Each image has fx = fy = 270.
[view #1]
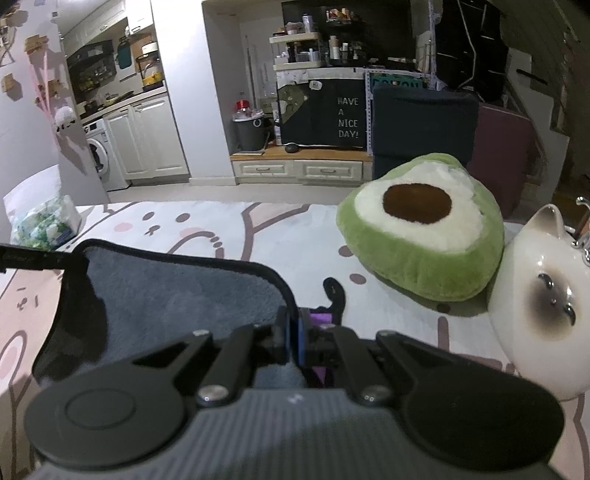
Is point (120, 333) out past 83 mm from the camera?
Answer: yes
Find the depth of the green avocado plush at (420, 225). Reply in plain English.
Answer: Somewhere near 214 mm.
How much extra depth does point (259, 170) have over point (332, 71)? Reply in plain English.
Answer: Point (259, 170) sits 536 mm further back.
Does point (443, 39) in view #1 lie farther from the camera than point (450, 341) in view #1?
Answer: yes
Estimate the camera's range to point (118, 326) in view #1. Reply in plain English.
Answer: Somewhere near 186 mm.
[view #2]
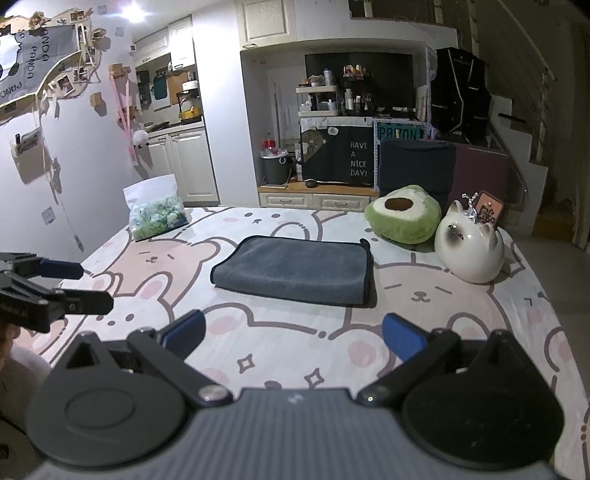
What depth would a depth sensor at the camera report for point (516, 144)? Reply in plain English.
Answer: Approximately 1513 mm.
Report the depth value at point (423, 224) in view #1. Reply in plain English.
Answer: 213 mm or so.
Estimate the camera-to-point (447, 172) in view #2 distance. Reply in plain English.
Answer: Its depth is about 1147 mm.
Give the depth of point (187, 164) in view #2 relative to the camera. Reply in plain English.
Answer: The depth is 2511 mm.
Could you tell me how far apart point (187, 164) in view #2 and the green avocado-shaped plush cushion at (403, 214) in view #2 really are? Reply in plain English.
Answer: Roughly 2486 mm in a straight line.
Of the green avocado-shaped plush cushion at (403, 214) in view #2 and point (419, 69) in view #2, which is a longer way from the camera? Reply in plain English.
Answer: Farther: point (419, 69) in view #2
